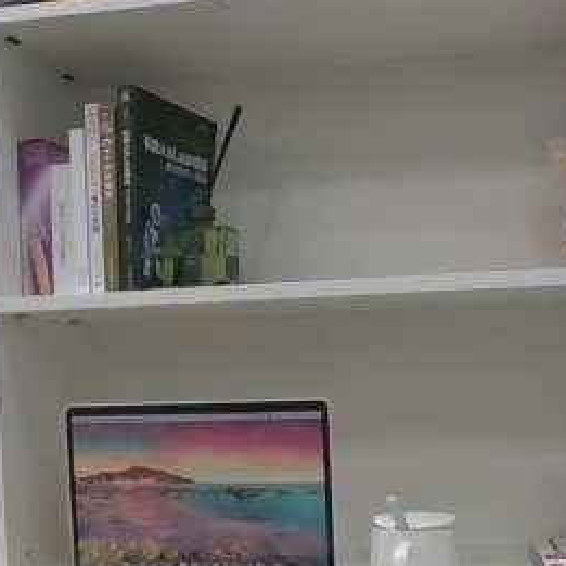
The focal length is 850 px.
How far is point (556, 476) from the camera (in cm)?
113.8
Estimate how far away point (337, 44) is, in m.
1.100
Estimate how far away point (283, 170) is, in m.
1.196
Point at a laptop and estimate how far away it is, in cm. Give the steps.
Pixel: (213, 489)
Edges: (72, 531), (330, 525)
Size in the image = sqrt((330 - 72)^2 + (531 - 525)^2) = 258 px
True size: about 29.6 cm
Distance = focal length * true size / size in the image = 850 * 29.6 / 258 = 97.5 cm
